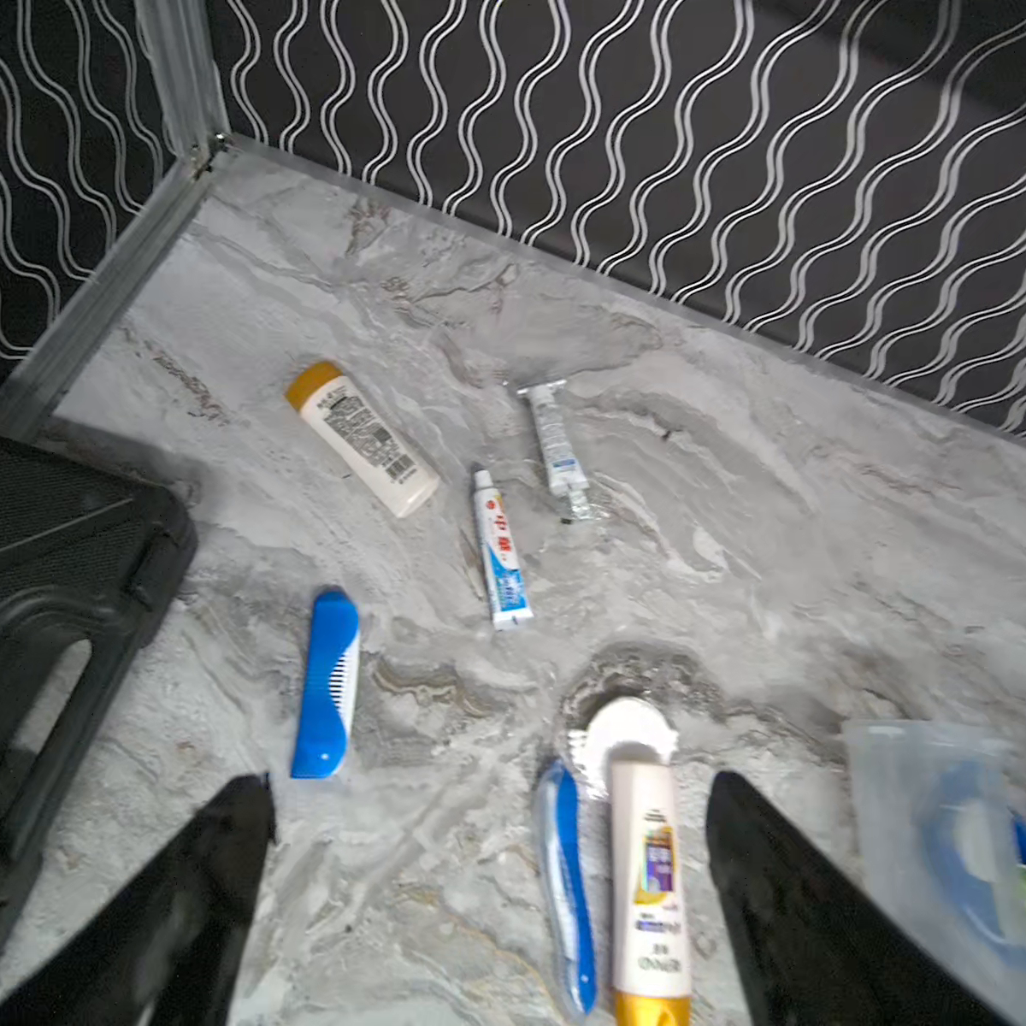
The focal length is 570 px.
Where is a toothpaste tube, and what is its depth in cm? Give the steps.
Location: (504, 553)
Edges: (475, 472), (513, 624)
Apparent span = √((513 − 475)² + (624 − 472)²) = 157 px
True span ≈ 10.5 cm
Distance = focal length × true span / apparent span = 570 × 10.5 / 157 = 38.1 cm
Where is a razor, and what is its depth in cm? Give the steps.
Location: (555, 446)
Edges: (541, 384), (570, 513)
Apparent span = √((570 − 541)² + (513 − 384)²) = 132 px
True span ≈ 10.0 cm
Distance = focal length × true span / apparent span = 570 × 10.0 / 132 = 43.2 cm
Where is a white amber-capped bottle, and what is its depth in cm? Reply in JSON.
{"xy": [649, 869], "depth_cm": 31.9}
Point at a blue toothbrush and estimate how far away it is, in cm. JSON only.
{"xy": [568, 887], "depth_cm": 31.9}
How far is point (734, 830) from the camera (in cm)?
8.7
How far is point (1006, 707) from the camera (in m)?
0.449
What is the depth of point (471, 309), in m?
0.498
